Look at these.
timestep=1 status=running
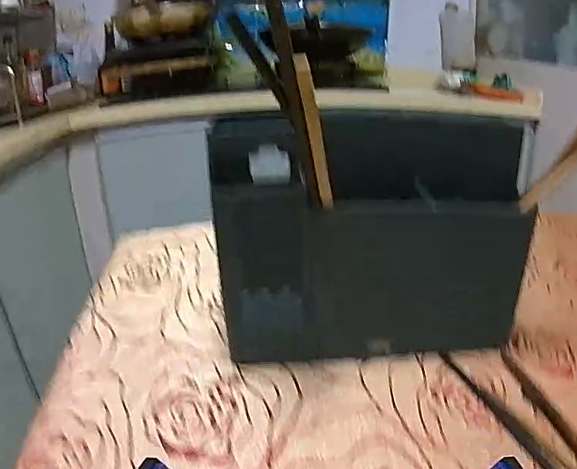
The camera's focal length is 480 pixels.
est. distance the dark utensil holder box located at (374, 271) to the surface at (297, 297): 5 centimeters
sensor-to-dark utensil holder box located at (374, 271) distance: 30 centimeters
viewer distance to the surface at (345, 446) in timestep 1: 25 centimeters
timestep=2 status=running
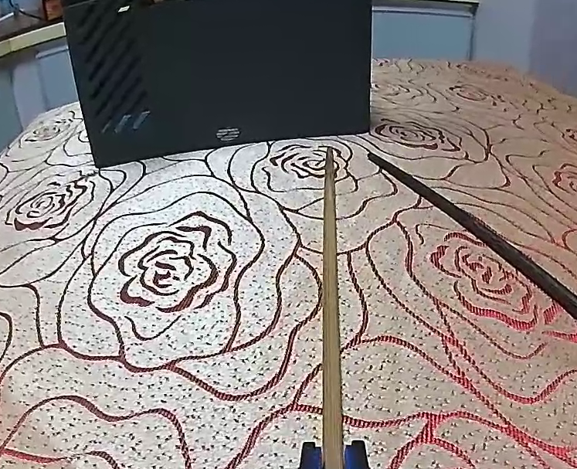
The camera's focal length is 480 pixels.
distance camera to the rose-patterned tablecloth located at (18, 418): 14 centimeters
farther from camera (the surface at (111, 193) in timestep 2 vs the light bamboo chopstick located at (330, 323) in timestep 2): the surface at (111, 193) in timestep 2
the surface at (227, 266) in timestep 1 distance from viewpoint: 29 centimeters
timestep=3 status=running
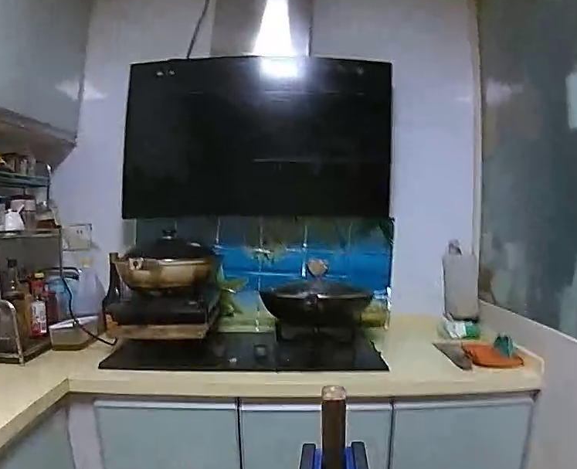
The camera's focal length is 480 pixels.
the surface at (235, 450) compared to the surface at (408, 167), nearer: the surface at (235, 450)
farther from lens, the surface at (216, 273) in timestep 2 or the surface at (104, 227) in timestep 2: the surface at (104, 227) in timestep 2
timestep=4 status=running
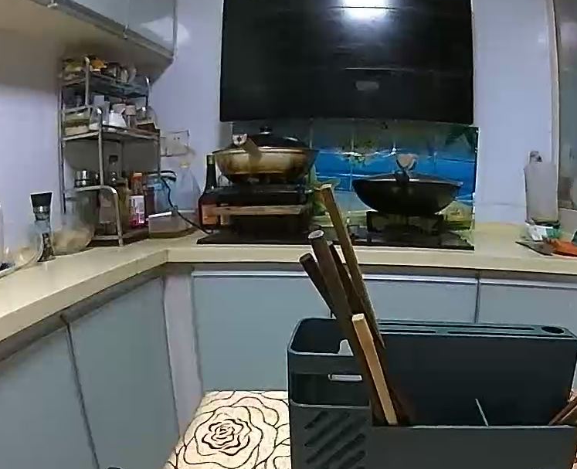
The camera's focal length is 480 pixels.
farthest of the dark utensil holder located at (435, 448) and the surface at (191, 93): the surface at (191, 93)
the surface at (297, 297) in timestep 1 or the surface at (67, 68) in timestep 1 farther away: the surface at (67, 68) in timestep 1
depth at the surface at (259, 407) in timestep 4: 55 centimeters
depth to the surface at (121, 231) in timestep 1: 121 centimeters
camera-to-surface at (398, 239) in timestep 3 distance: 161 centimeters
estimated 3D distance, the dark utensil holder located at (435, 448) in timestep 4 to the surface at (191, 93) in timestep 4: 170 centimeters
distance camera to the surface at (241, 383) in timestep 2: 15 centimeters
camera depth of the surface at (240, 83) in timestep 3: 148 centimeters
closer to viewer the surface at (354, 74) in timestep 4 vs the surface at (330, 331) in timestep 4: the surface at (330, 331) in timestep 4
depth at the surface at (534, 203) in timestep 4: 152 centimeters
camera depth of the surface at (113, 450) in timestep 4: 92 centimeters
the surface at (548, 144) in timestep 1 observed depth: 108 centimeters
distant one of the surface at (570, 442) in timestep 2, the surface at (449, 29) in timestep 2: the surface at (449, 29) in timestep 2
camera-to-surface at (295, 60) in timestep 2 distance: 32 centimeters
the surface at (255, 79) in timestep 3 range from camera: 148 centimeters
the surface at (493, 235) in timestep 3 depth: 147 centimeters
